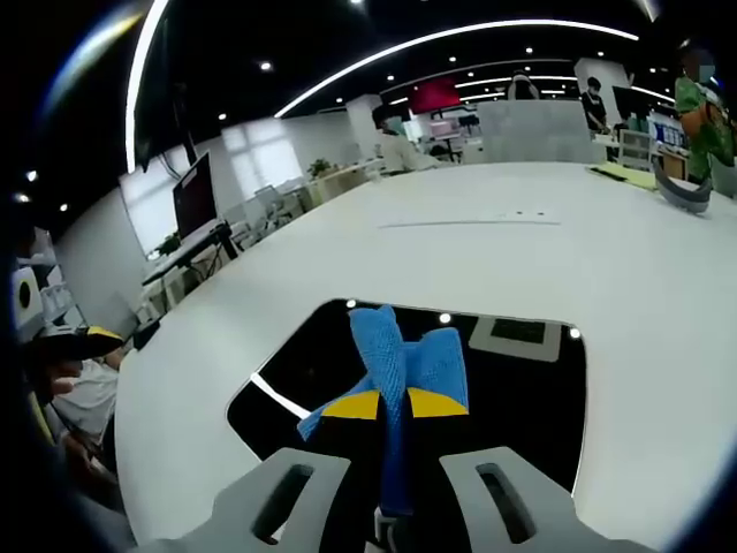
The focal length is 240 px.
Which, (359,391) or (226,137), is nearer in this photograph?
(359,391)

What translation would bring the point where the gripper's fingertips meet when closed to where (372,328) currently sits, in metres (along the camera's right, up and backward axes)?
(-0.016, 0.030, -0.001)

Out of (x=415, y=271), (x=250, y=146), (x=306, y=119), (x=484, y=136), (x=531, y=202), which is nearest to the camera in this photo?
(x=415, y=271)

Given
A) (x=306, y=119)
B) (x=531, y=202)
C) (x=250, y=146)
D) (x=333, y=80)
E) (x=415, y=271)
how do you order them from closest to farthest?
(x=415, y=271) < (x=531, y=202) < (x=333, y=80) < (x=250, y=146) < (x=306, y=119)

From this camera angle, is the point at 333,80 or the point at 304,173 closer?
the point at 333,80

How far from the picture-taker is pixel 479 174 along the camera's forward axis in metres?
0.614

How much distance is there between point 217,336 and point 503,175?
706mm

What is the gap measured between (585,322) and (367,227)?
1.225 ft

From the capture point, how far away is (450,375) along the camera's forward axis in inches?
4.39

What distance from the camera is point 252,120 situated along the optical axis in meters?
3.437

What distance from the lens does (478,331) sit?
0.153 metres

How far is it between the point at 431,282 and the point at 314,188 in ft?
11.487

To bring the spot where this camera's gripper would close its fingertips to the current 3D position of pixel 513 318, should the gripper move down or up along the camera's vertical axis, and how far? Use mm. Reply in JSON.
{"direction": "up", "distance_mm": 30}

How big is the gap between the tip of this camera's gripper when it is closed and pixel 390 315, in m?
0.039

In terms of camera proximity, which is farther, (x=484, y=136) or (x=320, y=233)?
(x=484, y=136)

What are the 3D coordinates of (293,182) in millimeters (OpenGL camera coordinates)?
(-1656, 1860, -4013)

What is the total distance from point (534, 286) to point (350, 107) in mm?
6154

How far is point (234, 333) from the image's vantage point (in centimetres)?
25.1

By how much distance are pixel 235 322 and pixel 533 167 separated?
2.727 feet

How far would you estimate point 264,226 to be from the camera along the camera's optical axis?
3525mm

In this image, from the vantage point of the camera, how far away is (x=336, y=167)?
351.9cm

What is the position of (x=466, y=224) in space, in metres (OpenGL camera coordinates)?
(0.121, 0.083, -0.322)

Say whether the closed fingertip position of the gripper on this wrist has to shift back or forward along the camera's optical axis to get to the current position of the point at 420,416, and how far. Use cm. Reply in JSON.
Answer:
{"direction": "back", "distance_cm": 5.0}

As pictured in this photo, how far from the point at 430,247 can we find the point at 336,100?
583.0 centimetres

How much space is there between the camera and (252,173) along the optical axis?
3702mm

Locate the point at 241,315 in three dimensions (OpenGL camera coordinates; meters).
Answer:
(-0.191, -0.044, -0.286)

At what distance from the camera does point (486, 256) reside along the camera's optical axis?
237 mm
